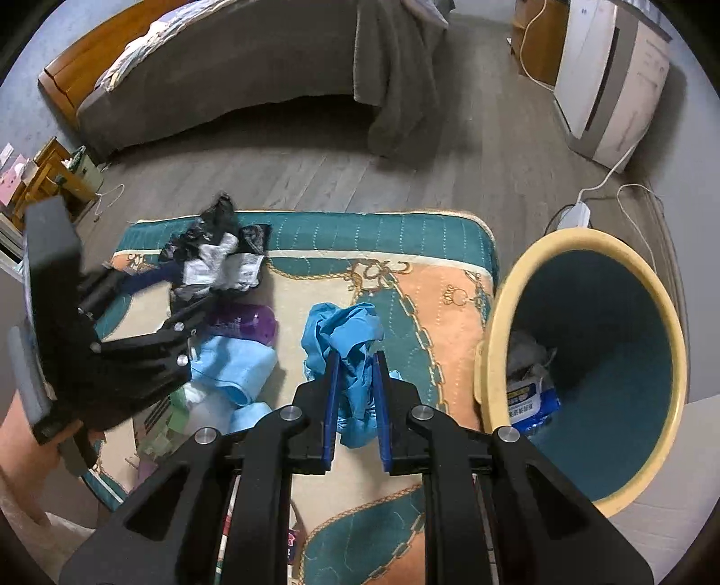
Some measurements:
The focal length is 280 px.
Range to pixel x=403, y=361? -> 19.7 centimetres
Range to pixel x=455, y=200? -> 54.3 centimetres
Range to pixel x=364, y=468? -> 17.0 centimetres
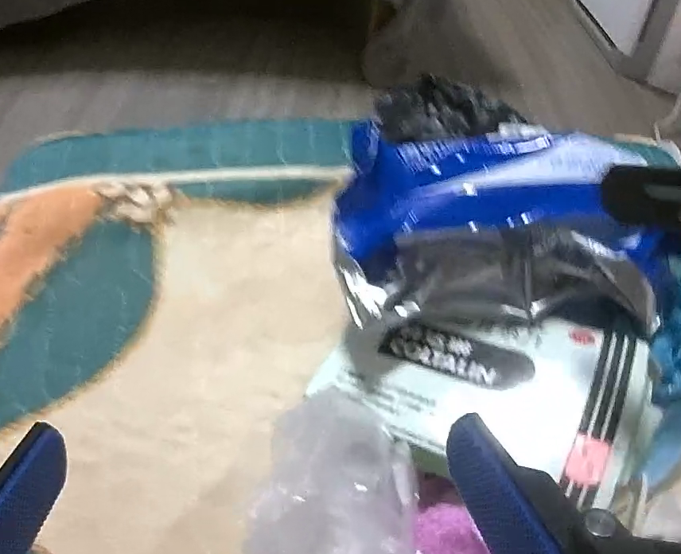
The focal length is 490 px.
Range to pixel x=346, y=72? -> 75.1 centimetres
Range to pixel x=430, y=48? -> 83.7 centimetres
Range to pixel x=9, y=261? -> 21.8 centimetres
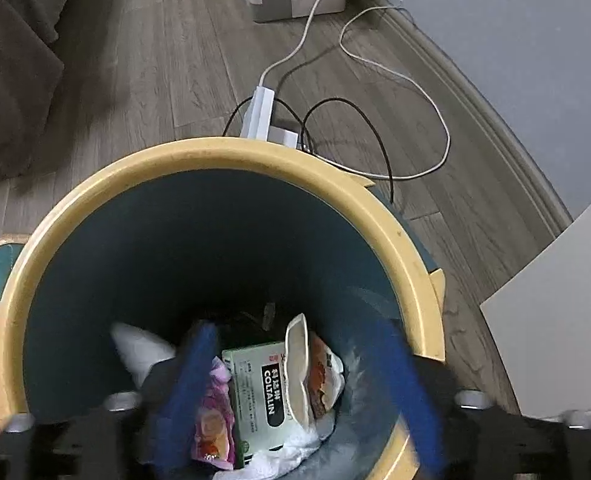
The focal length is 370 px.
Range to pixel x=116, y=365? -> 27.6 centimetres
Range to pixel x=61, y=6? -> 75.5 centimetres
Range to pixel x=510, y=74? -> 45.7 centimetres
